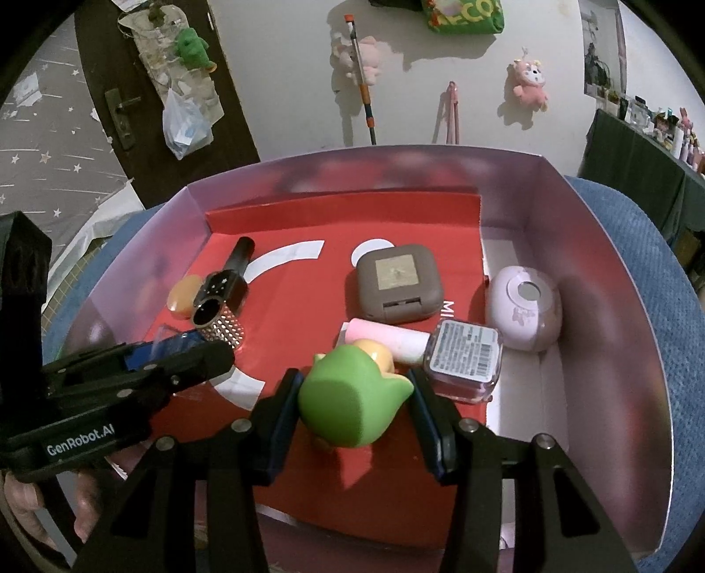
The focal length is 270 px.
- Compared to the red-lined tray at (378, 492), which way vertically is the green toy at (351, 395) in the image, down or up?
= up
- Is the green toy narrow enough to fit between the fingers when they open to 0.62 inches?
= no
